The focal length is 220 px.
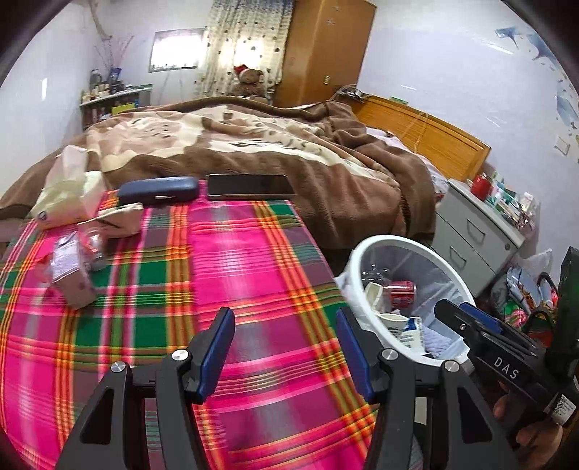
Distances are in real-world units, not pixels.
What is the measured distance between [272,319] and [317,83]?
2.060 metres

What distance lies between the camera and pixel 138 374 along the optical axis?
0.206 ft

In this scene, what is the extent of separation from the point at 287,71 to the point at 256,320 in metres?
2.454

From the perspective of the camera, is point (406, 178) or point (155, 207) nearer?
point (155, 207)

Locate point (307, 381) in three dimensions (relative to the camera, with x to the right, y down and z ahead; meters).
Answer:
(0.017, 0.110, 0.169)

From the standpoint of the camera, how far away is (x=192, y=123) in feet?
2.874

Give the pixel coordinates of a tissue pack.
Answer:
(68, 195)

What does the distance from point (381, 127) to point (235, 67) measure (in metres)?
1.698

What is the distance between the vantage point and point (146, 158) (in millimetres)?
444

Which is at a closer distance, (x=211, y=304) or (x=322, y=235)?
(x=211, y=304)

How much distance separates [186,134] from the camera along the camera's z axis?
74.4cm

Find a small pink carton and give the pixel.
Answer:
(70, 275)

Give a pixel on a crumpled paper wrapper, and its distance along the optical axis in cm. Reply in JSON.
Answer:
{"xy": [119, 219], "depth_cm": 21.9}

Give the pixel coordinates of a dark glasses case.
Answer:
[159, 189]

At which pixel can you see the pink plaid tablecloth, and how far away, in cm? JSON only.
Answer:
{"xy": [234, 260], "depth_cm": 25.7}

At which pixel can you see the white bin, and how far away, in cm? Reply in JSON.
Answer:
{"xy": [384, 239], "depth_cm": 34.2}

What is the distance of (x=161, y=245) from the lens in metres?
0.248

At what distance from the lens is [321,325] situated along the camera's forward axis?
21.4cm

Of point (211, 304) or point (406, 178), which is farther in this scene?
point (406, 178)

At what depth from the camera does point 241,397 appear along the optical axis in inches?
5.85

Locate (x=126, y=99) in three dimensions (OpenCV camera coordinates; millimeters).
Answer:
(-1549, -1487, 1324)

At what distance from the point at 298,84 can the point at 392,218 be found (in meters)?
1.669

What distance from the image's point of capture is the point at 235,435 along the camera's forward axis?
0.123 meters
